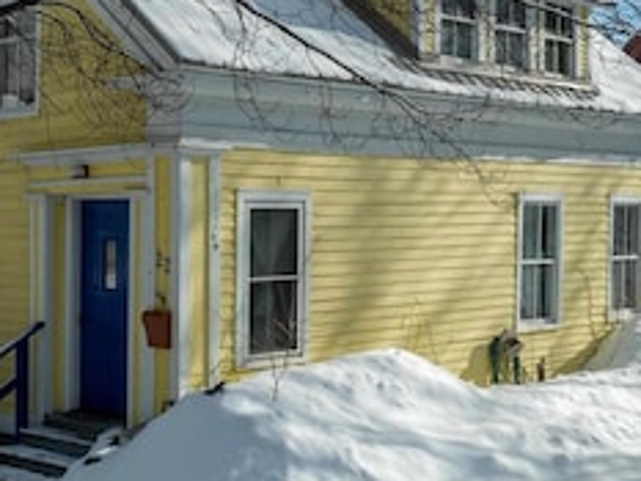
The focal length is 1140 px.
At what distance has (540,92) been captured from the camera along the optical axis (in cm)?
1403

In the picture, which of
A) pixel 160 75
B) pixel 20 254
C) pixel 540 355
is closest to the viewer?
pixel 160 75

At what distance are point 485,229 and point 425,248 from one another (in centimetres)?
109

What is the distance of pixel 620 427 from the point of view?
455 inches

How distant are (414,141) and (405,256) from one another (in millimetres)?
1287

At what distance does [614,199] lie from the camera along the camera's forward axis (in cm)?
1551

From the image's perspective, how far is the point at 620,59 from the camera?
17.0 meters

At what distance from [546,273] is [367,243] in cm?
344

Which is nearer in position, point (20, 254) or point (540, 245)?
point (20, 254)

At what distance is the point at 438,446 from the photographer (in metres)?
9.80

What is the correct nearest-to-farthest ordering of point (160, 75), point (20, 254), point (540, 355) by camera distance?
1. point (160, 75)
2. point (20, 254)
3. point (540, 355)

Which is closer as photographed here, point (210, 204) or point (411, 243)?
point (210, 204)

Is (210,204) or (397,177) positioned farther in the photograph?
(397,177)

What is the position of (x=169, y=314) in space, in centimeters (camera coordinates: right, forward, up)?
(-138, 1049, -67)

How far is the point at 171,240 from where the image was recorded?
10417 mm

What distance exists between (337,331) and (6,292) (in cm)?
355

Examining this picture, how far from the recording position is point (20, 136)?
39.8 ft

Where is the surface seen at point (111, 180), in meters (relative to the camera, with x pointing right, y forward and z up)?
(-2.02, 10.98, 0.59)

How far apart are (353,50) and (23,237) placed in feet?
13.3

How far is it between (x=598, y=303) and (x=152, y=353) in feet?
23.0

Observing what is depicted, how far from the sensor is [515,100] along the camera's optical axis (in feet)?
43.9

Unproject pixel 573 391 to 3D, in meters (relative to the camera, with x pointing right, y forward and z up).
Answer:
(2.75, 12.60, -1.63)

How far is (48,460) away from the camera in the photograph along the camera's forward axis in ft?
35.4
